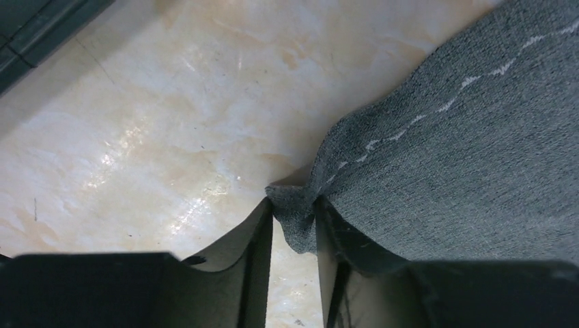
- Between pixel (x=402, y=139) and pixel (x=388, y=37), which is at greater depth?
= pixel (x=402, y=139)
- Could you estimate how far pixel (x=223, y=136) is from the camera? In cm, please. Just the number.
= 12.7
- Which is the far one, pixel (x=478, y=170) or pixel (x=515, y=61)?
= pixel (x=478, y=170)
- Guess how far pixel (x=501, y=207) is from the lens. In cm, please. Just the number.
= 14.6
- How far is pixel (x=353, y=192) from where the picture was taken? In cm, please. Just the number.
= 13.9
